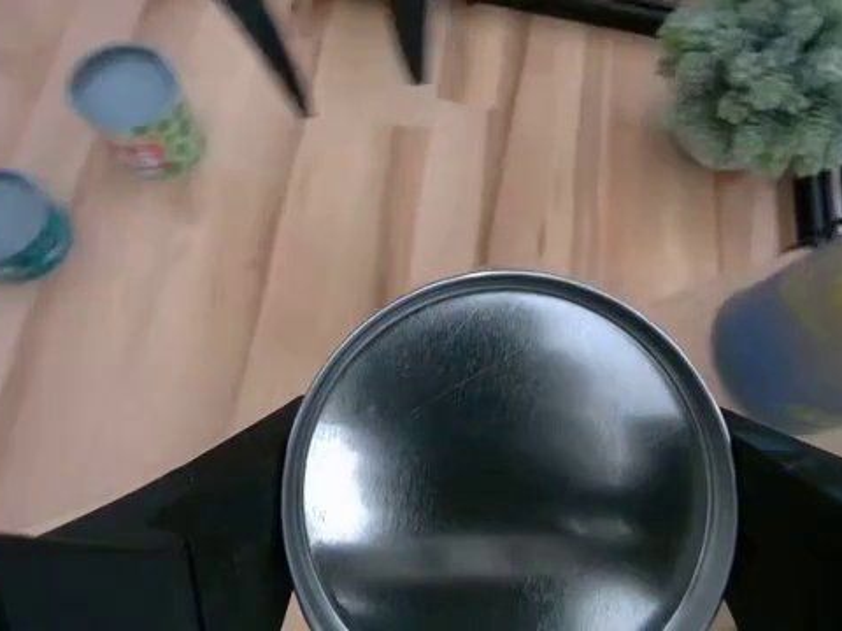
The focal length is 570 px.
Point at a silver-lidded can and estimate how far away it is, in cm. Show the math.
Position in the image: (509, 491)
Endpoints: (288, 451), (728, 451)
Apparent size = 728 - 288 = 440 px
Physical size ≈ 6.7 cm
Depth = focal length · physical size / apparent size = 570 · 6.7 / 440 = 8.7 cm
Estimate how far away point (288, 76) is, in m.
0.194
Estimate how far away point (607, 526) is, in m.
0.089
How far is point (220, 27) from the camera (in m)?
0.434
